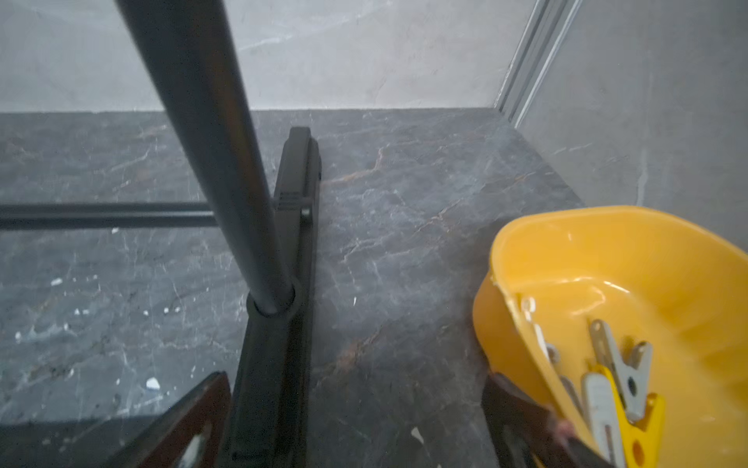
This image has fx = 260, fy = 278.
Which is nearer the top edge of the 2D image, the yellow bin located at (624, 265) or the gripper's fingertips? The yellow bin located at (624, 265).
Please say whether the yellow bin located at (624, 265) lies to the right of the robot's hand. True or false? true
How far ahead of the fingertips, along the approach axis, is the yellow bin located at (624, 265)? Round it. About 11 centimetres.
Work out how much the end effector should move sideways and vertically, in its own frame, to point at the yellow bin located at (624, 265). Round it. Right: 20 centimetres and down: 2 centimetres.
